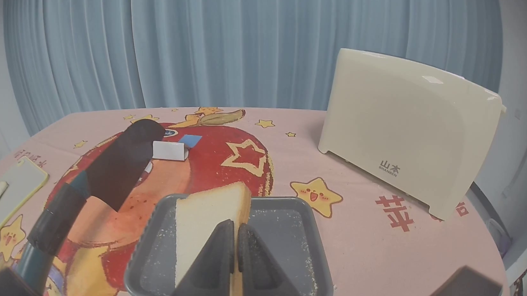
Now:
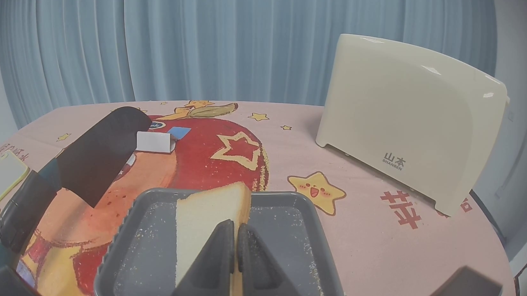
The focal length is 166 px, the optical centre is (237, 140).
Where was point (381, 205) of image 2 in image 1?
[375, 209]
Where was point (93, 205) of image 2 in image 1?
[117, 209]
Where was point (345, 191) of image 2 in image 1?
[342, 196]
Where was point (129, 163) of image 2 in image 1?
[146, 170]
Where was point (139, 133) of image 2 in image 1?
[155, 142]
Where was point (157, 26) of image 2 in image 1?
[165, 32]
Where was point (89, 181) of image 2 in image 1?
[113, 188]
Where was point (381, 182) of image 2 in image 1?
[377, 187]
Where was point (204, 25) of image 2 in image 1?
[211, 30]
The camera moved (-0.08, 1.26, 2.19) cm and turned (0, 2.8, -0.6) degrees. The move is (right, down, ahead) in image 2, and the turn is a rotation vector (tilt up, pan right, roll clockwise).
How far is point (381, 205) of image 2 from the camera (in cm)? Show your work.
Same point in image 1: (375, 209)
Lens distortion: too large to triangulate
Estimated depth ≈ 13.4 cm
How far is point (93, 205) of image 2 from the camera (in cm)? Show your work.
Same point in image 1: (117, 209)
Lens distortion: too large to triangulate
Estimated depth ≈ 13.1 cm
